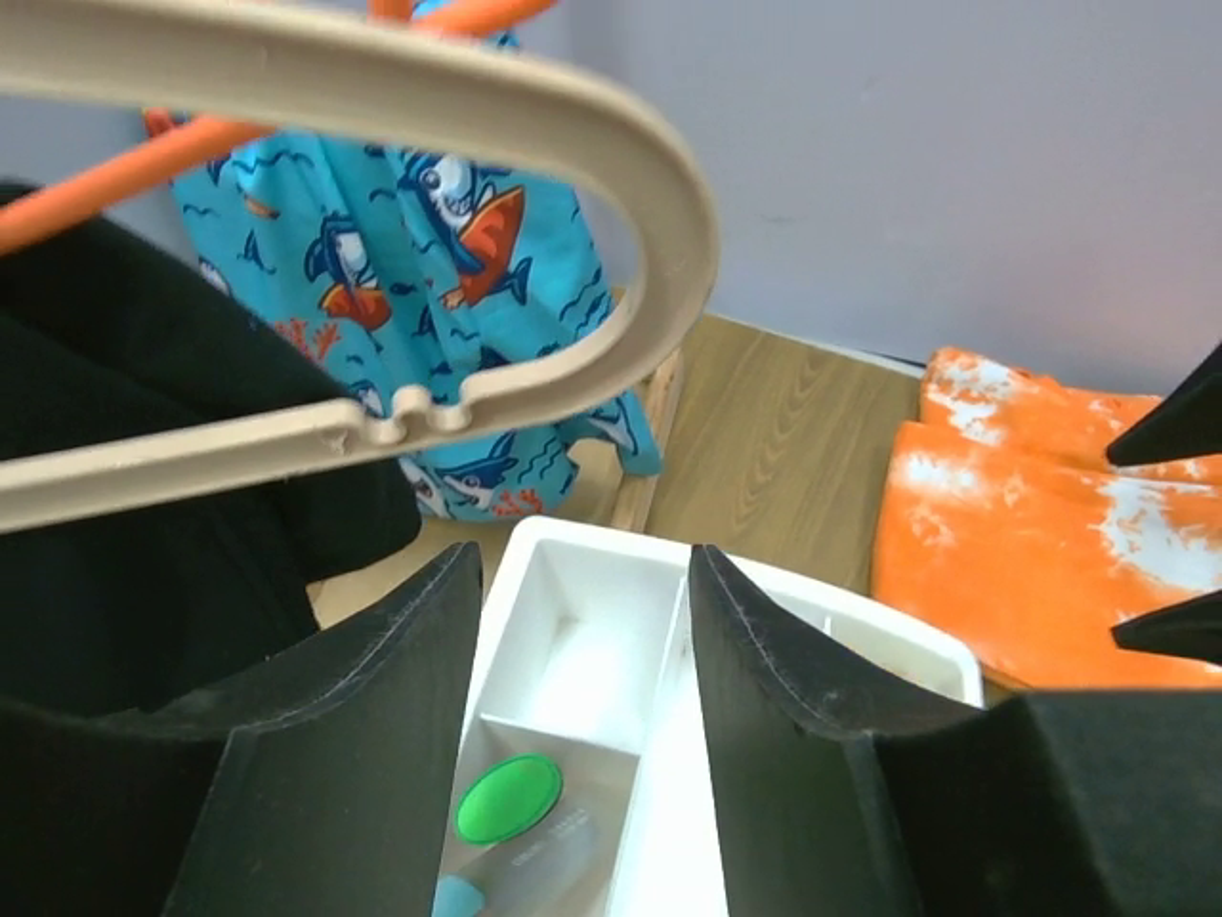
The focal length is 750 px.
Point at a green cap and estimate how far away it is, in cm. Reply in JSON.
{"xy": [516, 793], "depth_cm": 21.1}
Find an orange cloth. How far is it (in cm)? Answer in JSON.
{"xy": [1016, 543], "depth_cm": 50.7}
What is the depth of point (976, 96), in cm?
52.4
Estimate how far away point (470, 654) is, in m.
0.136
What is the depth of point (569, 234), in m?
0.370
